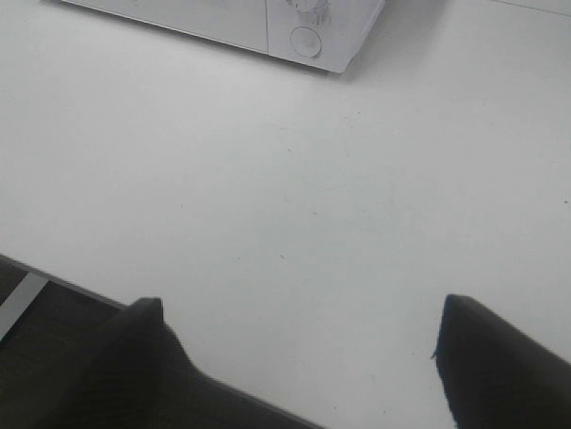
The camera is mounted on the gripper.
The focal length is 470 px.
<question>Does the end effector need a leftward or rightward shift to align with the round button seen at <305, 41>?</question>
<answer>Right</answer>
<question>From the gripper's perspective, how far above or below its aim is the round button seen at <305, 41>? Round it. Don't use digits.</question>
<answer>Six centimetres up</answer>
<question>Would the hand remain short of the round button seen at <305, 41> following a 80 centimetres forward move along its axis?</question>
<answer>No</answer>
